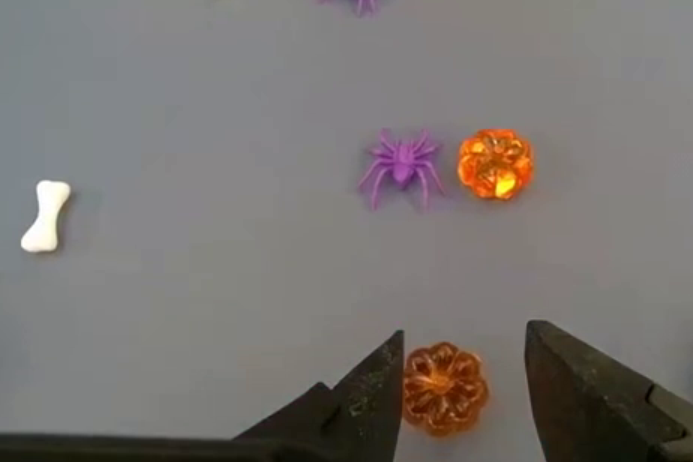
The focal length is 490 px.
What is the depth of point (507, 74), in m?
0.18
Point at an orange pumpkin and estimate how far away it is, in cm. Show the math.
Position in the image: (444, 389)
Edge pixels: (446, 342), (446, 435)
Apparent size = 435 − 342 = 93 px
Real size ≈ 2.3 cm
Distance = focal length × real size ÷ apparent size = 490 × 2.3 ÷ 93 = 12.1 cm
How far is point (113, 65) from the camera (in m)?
0.19
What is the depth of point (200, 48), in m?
0.19
